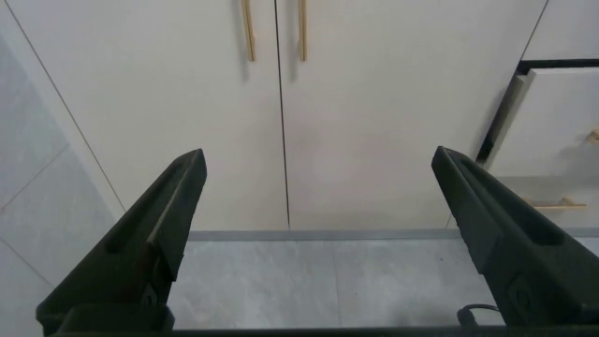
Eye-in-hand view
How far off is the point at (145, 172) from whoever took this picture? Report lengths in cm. Around 65.4 centimeters.
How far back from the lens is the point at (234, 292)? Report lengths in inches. I'd say 30.6 inches.
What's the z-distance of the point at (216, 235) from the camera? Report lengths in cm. Looks like 87.2 centimeters.
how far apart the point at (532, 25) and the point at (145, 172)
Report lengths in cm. About 75.2 centimeters.
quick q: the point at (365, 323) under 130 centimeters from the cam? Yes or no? yes
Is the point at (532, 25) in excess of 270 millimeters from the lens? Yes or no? yes
